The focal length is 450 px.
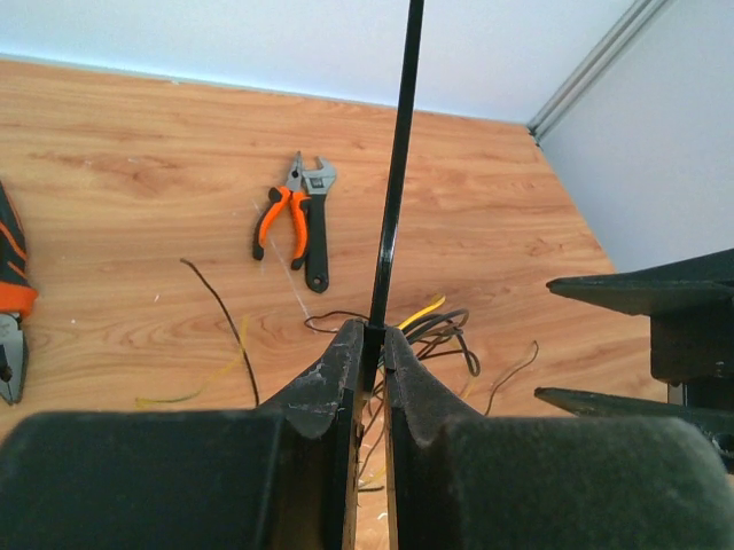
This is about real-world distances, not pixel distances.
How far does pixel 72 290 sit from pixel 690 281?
1.420 feet

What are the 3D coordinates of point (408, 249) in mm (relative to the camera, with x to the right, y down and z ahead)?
(43, -37, 555)

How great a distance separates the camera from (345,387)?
0.09m

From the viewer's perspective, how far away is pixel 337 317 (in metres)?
0.46

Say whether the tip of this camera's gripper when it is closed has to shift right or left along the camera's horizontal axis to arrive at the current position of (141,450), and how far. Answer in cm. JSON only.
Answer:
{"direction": "left", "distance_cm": 1.6}

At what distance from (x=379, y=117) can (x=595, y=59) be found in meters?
0.43

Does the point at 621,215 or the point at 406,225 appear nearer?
the point at 406,225

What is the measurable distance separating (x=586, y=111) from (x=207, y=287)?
0.76 meters

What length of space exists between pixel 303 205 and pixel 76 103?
0.842ft

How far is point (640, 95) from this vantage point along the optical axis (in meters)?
0.74

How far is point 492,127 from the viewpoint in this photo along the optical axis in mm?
803

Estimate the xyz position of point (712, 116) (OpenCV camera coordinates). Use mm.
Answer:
(504, -243, 659)

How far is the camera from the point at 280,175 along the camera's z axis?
52.9 cm

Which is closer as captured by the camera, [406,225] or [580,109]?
[406,225]

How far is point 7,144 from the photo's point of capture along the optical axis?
0.41 metres

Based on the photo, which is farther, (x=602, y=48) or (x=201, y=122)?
(x=602, y=48)

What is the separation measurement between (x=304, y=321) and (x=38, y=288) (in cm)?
22.2

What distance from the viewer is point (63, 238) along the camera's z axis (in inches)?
15.16

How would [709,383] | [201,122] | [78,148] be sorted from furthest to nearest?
[201,122]
[78,148]
[709,383]

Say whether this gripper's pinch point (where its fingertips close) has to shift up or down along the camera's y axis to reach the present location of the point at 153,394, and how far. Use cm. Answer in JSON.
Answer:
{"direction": "down", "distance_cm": 7.3}

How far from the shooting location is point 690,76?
678 millimetres

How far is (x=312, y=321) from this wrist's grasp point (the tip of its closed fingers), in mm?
303

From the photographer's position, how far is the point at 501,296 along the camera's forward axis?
581 mm

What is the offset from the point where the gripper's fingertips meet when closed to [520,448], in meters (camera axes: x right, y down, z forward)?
(0.011, -0.006, -0.117)

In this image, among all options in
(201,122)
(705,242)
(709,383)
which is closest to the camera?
(709,383)

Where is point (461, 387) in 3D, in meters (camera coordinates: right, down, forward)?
(0.094, 0.116, 0.479)

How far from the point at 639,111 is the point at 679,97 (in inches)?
2.41
